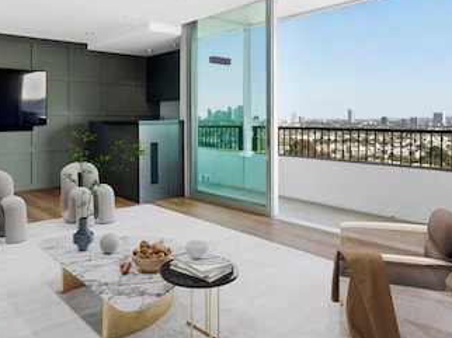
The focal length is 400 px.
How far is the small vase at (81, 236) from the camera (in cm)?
279.7
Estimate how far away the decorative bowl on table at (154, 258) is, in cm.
240.4
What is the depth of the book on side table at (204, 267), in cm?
214.3
